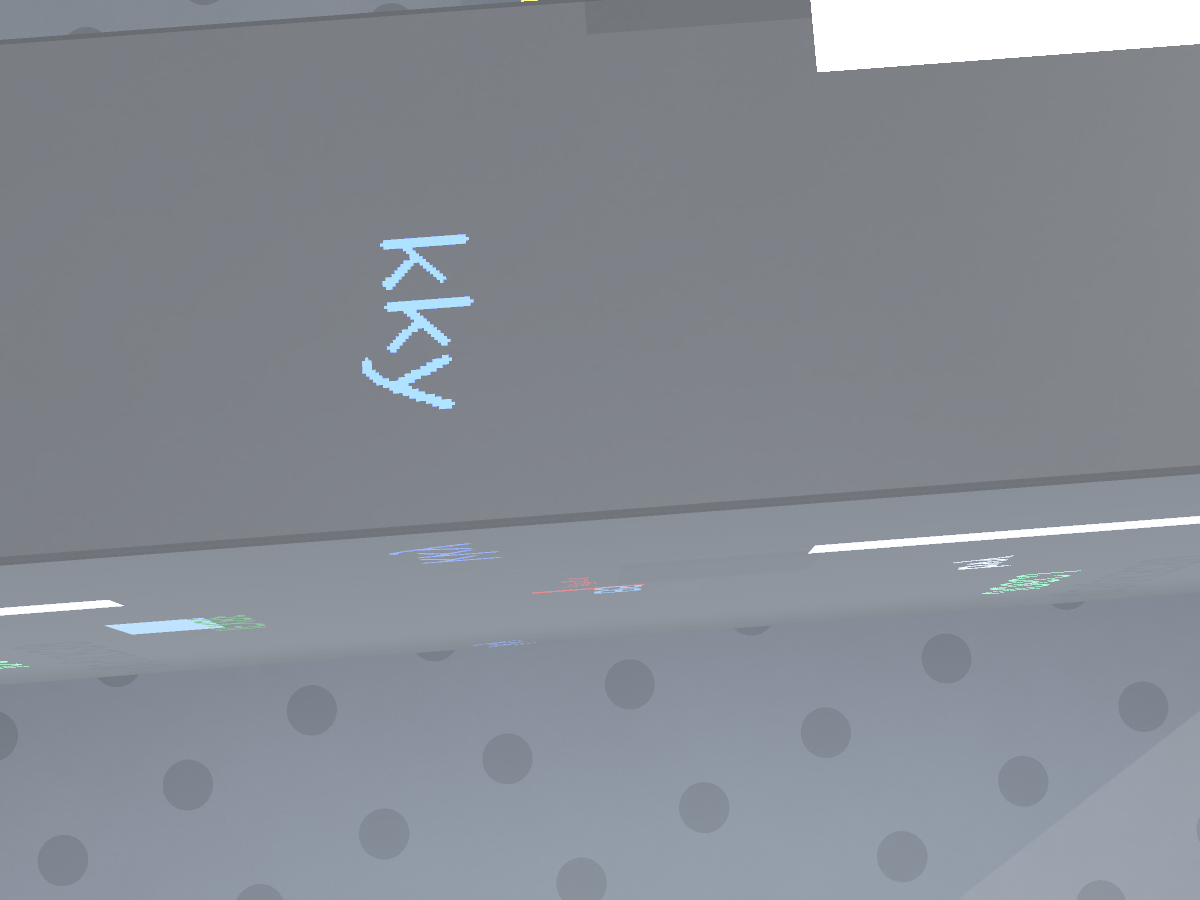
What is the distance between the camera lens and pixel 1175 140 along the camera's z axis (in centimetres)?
23.7

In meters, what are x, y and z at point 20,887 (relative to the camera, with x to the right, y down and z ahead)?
(-0.104, 0.078, 0.416)

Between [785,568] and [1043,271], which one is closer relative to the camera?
[1043,271]

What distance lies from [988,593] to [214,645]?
0.413 feet

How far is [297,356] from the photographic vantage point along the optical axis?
233 mm

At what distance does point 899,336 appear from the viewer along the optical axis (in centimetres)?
23.4

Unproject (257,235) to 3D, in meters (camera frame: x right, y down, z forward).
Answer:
(-0.035, -0.022, 0.235)

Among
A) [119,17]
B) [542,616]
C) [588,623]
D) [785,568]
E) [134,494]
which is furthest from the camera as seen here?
[119,17]

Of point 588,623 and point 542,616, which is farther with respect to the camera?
point 588,623

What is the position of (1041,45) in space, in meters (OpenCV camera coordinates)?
(0.045, -0.041, 0.238)

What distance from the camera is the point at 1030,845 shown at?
1.369ft

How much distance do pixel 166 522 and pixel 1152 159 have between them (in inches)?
4.18

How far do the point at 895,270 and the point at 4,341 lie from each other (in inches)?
3.55

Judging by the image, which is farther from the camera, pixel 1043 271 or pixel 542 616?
pixel 542 616

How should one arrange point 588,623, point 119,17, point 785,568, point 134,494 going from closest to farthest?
1. point 134,494
2. point 785,568
3. point 588,623
4. point 119,17

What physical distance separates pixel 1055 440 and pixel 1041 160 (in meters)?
0.029

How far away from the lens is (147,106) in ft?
0.778

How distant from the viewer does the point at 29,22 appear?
439mm

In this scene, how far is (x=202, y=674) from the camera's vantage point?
421mm

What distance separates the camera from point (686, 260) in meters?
0.235

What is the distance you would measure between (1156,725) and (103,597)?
0.721ft

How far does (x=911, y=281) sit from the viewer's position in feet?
0.770
